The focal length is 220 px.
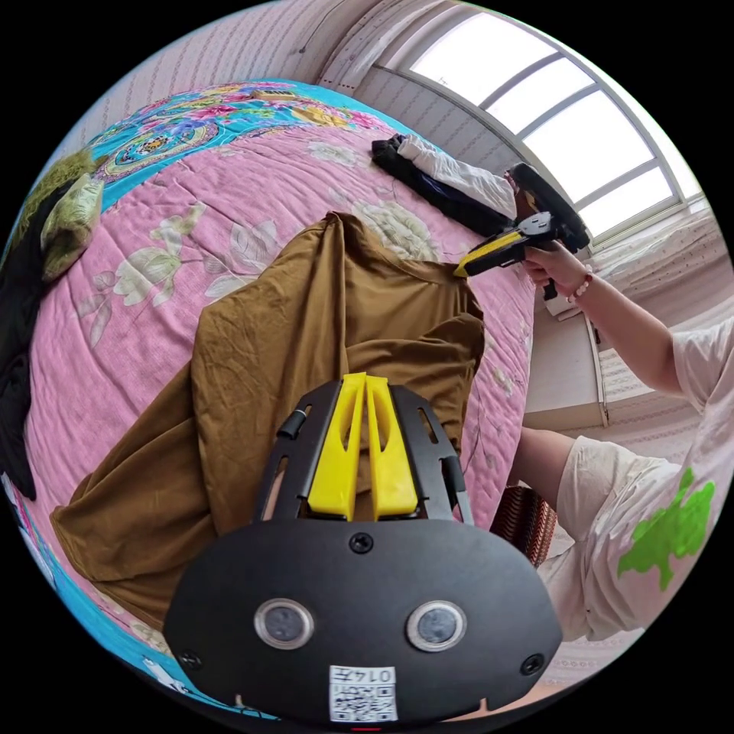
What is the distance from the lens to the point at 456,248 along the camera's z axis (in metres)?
0.403

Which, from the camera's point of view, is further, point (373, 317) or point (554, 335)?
point (554, 335)

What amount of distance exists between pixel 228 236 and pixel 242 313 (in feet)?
0.426

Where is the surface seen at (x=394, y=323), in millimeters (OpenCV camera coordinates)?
(34, -67, 274)

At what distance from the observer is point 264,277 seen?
19.2 centimetres

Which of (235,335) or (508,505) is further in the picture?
(508,505)

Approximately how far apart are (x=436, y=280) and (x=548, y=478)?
519 millimetres

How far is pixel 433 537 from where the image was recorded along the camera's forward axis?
0.046m

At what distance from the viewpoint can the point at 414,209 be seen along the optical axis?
1.240 ft

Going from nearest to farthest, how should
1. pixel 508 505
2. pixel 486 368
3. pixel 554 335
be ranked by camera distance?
1. pixel 486 368
2. pixel 508 505
3. pixel 554 335

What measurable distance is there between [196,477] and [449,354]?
0.315 metres

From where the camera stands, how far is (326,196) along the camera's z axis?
0.278 meters

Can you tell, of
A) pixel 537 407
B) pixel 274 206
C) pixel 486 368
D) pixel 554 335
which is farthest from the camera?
pixel 554 335

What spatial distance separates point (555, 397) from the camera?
1.038m

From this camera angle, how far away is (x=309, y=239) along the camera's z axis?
22.7 centimetres

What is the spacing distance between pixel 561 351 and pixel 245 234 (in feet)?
5.969

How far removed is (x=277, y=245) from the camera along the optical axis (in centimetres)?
22.8

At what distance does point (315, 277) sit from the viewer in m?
0.221

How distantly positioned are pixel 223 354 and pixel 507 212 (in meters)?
0.720

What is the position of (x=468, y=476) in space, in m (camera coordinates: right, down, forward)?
(0.144, 0.149, 0.272)

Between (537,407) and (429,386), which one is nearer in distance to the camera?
(429,386)

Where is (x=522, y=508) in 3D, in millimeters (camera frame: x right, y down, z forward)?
(451, 395, 458)

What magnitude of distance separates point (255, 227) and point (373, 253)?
16.5 cm
